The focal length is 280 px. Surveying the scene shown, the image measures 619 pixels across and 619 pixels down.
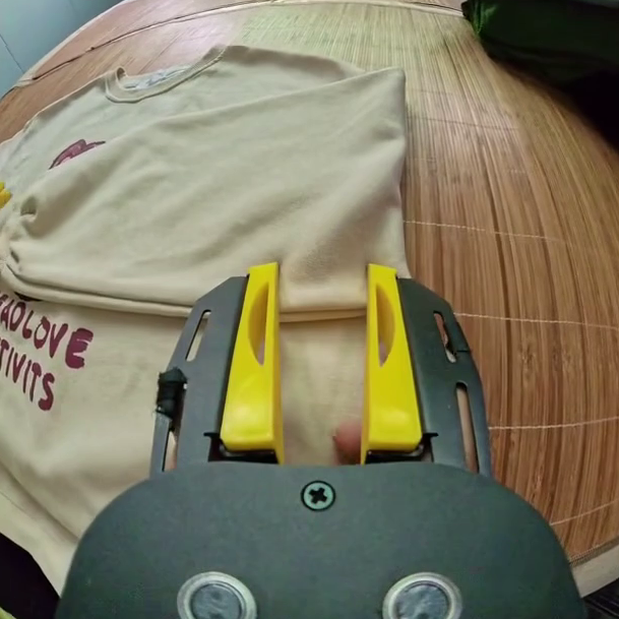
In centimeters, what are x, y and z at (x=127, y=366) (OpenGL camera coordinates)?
(-11.1, -3.7, -15.2)

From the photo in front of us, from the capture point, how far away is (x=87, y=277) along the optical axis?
168 mm

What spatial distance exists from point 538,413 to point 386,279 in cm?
12.2

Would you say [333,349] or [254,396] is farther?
[333,349]

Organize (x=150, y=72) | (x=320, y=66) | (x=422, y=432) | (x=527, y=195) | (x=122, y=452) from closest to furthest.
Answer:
1. (x=422, y=432)
2. (x=122, y=452)
3. (x=527, y=195)
4. (x=320, y=66)
5. (x=150, y=72)

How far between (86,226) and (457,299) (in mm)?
282

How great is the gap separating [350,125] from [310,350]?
0.17 m

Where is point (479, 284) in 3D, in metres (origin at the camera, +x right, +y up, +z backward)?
(0.101, 0.013, -0.149)

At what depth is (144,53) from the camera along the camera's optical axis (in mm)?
294

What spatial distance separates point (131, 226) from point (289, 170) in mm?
125

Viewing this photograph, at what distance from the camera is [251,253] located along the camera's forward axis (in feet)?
0.54

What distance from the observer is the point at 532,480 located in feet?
0.36

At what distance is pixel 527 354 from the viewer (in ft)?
0.43

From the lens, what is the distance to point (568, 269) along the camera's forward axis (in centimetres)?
14.1

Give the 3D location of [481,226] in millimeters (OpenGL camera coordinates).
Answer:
(113, 53, -160)

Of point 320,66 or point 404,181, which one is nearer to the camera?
point 404,181

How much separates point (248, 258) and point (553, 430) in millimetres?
207

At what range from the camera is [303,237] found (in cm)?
15.8

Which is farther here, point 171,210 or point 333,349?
point 171,210

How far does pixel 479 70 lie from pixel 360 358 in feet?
1.13

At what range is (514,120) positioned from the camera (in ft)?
0.61

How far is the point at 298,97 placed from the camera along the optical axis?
8.20 inches

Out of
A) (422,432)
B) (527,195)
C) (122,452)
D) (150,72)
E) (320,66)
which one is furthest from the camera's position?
(150,72)
